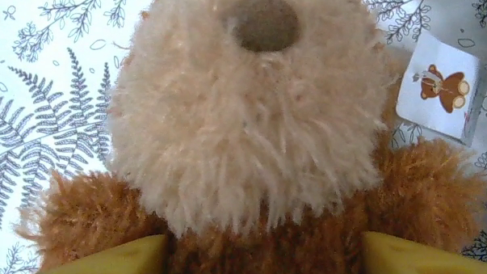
TCP aim correction toward the teddy bear at (252, 120) - Left: 0 centimeters and up: 5 centimeters
the teddy bear at (252, 120) distance from viewpoint - 6 centimeters
